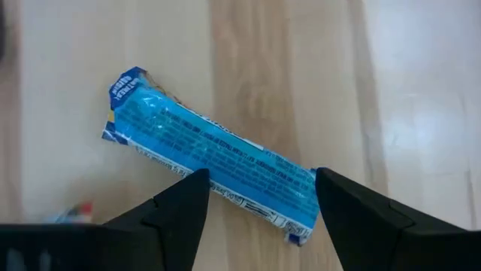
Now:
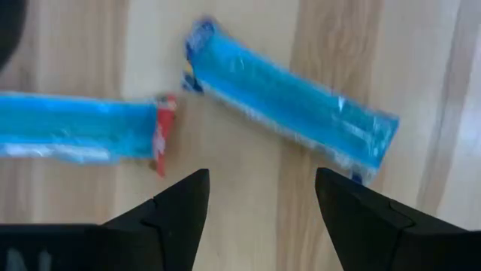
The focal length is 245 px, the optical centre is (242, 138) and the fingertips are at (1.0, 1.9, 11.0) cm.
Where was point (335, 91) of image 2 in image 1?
[265, 148]
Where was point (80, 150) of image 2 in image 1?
out of view
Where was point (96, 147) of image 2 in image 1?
out of view
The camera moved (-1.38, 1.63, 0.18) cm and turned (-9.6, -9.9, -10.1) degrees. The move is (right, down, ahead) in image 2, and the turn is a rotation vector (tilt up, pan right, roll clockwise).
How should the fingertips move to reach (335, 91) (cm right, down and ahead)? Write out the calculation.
In image 1: (265, 148)
Lens distortion: small
Corrected for the turn = (265, 148) rotated by (9.6, 9.9, 10.1) degrees = (310, 114)
Parallax in x = 310 - 335 = -25 px
Pixels from centre = 310 - 242 = 68 px
Depth = (focal length · move right - pixels from centre · move ahead) / parallax = (245 · (-1.38) - 68 · 0.18) / (-25) = (-338.1 - 12.24) / (-25) = -350.34 / (-25) = 14.0 cm
Right of the camera = (x - centre x) · depth / focal length = (335 - 242) · 14.0 / 245 = 5.3 cm
Down from the camera = (y - centre y) · depth / focal length = (91 - 138) · 14.0 / 245 = -2.7 cm
Offset = (right, down, depth) - fingertips = (5.3, -2.7, 14.0) - (1.0, 1.9, 11.0) = (4.3, -4.6, 3.0) cm
Between the fingers? no
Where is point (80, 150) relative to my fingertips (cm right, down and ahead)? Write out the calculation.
In image 1: out of view, so can't triangulate
Estimated depth ≈ 11.4 cm
Right of the camera ≈ -7.7 cm
Down from the camera ≈ 0.6 cm
Offset = (right, down, depth) - fingertips = (-7.7, 0.6, 11.4) - (1.0, 1.9, 11.0) = (-8.7, -1.3, 0.4) cm
Between the fingers? no
